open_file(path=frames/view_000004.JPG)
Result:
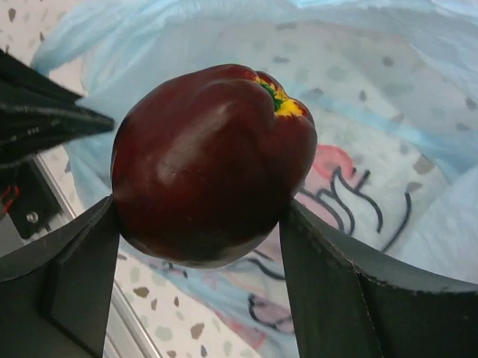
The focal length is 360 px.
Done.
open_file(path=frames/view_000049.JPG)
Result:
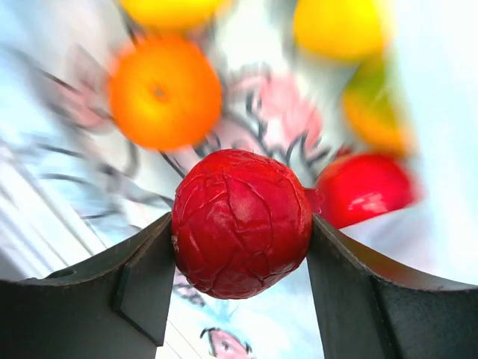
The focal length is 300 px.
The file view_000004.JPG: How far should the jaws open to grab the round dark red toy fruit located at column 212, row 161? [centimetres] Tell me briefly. Somewhere near 6.8 centimetres.
